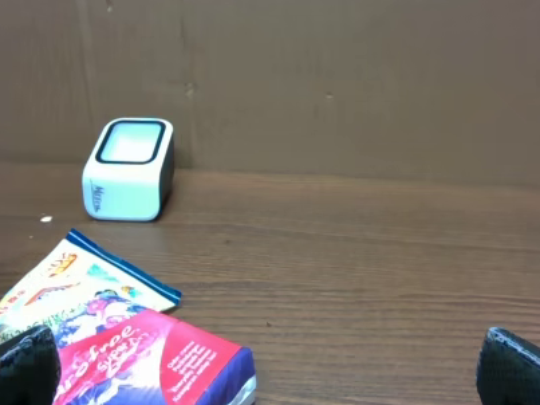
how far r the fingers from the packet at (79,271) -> 30.2 centimetres
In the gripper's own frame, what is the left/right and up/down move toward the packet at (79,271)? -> left: 15.3 centimetres and down: 13.5 centimetres
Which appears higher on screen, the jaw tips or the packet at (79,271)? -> the packet at (79,271)
